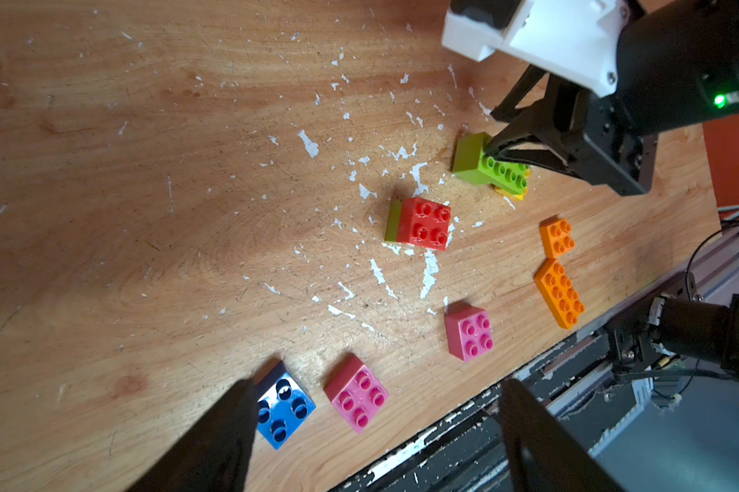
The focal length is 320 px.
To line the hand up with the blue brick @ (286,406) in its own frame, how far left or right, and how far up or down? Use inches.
2.2 to the left, 4.0 down
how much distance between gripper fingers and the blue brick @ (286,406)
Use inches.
5.3
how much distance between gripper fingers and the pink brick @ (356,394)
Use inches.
5.6
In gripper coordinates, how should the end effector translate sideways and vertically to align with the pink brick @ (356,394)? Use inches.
0.5 to the left, 4.5 down
